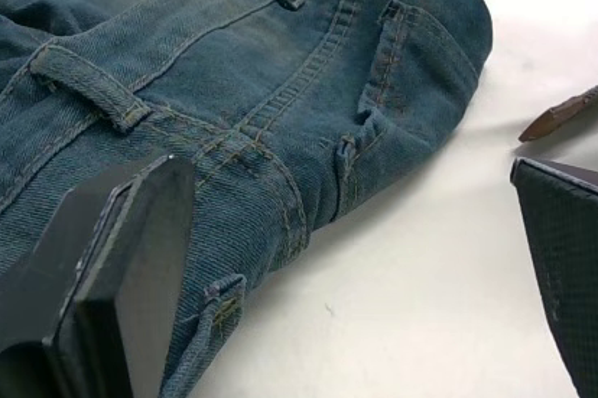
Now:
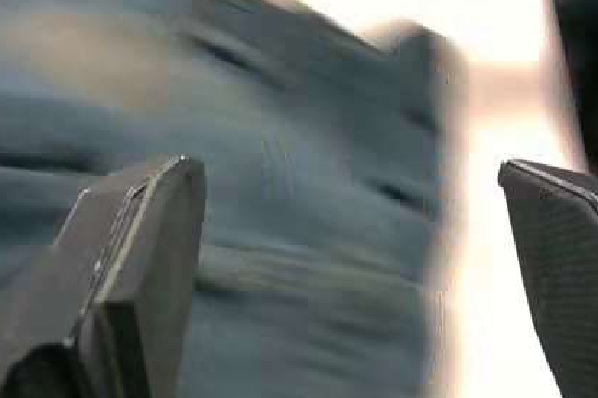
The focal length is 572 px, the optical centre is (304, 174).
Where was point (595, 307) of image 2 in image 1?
on the gripper
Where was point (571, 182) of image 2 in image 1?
on the gripper
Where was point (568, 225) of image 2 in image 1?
on the gripper
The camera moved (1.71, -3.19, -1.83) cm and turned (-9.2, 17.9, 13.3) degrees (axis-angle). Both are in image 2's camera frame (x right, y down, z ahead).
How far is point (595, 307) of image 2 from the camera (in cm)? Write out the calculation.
Match in image 1: it moves with the camera, so can't triangulate
Estimated depth ≈ 6.9 cm
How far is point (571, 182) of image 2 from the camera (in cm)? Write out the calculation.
Match in image 1: it moves with the camera, so can't triangulate
Estimated depth ≈ 8.0 cm
